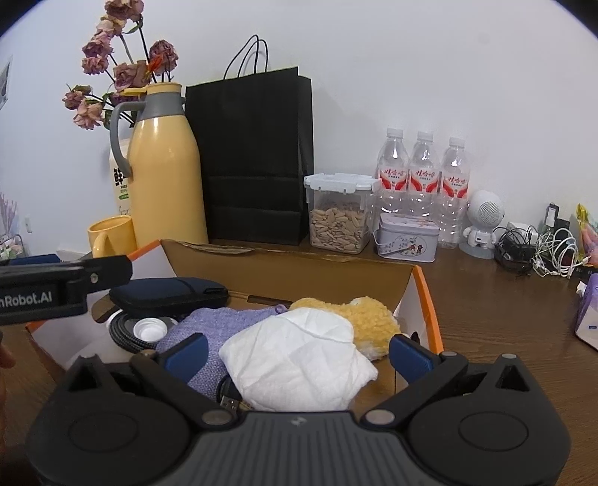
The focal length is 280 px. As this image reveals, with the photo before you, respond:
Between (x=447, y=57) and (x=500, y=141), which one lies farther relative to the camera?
(x=500, y=141)

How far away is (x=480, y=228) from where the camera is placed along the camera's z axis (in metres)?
0.48

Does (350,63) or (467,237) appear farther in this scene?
(467,237)

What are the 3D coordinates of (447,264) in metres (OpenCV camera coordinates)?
(0.264, -0.010, 0.449)

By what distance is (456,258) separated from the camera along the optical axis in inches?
18.69

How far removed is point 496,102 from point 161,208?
0.68 metres

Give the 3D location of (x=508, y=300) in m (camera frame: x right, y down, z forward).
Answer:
(0.321, 0.046, 0.337)

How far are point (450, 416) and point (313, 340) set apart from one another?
0.389 ft

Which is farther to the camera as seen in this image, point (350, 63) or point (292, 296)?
point (350, 63)

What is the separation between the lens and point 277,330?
0.19 m

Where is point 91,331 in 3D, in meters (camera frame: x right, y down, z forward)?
(-0.218, 0.064, 0.225)

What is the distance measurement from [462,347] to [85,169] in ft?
3.72

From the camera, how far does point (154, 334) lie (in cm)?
20.2

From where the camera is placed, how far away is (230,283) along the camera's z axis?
34.5cm

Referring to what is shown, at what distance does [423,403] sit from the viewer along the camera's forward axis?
61 mm

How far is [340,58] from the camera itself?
0.44 m

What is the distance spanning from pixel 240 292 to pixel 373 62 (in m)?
0.51

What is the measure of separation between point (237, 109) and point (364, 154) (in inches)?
10.52

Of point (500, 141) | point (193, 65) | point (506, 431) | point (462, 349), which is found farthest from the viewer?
point (193, 65)

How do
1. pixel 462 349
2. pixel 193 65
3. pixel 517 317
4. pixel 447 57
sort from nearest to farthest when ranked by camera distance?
pixel 462 349 → pixel 517 317 → pixel 447 57 → pixel 193 65

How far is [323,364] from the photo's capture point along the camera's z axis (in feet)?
0.48

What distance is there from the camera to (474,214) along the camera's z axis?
0.46m

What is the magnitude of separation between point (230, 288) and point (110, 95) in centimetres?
55.9
